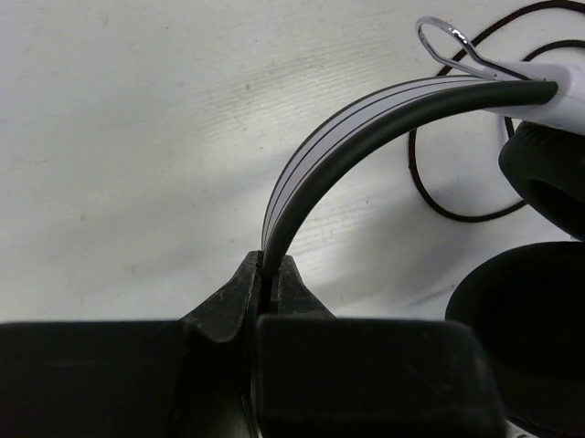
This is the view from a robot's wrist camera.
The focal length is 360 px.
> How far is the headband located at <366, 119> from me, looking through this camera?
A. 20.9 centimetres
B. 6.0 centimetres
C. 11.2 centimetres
C
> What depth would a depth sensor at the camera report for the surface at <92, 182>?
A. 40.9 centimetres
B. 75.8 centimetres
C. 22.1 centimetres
C
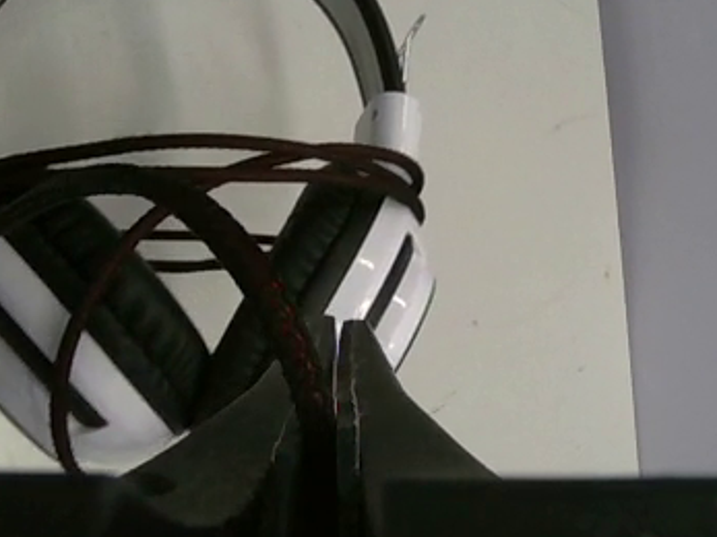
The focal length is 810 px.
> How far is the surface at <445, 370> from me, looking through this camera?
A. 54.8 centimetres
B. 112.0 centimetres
A
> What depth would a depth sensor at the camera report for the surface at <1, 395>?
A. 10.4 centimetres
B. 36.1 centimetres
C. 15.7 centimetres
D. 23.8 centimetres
D
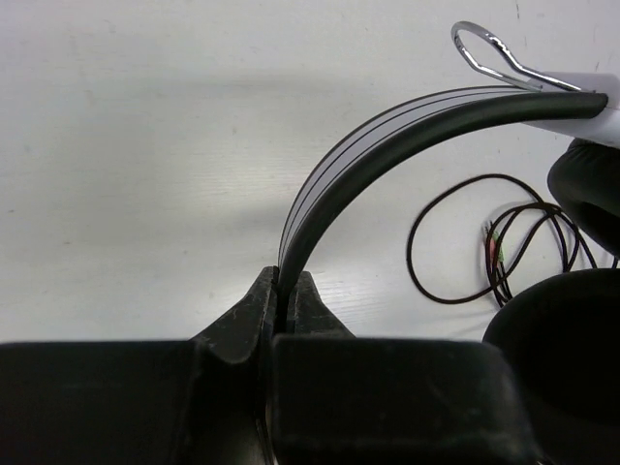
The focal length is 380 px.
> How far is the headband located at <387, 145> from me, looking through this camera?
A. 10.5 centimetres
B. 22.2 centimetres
A
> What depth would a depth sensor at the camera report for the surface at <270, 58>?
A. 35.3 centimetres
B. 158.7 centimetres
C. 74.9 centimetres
A
